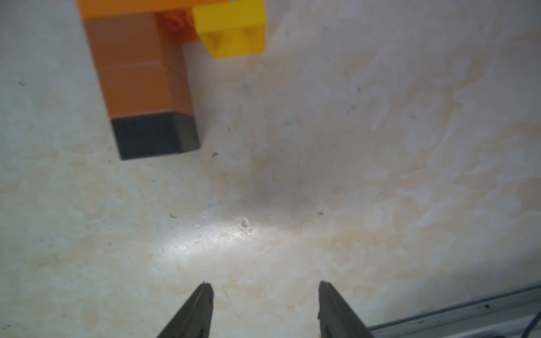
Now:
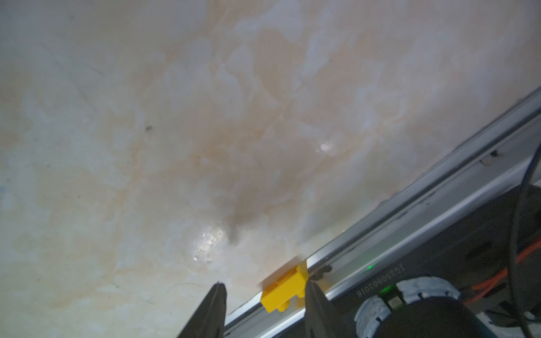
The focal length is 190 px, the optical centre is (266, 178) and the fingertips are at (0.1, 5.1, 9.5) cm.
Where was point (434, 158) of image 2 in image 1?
[460, 298]
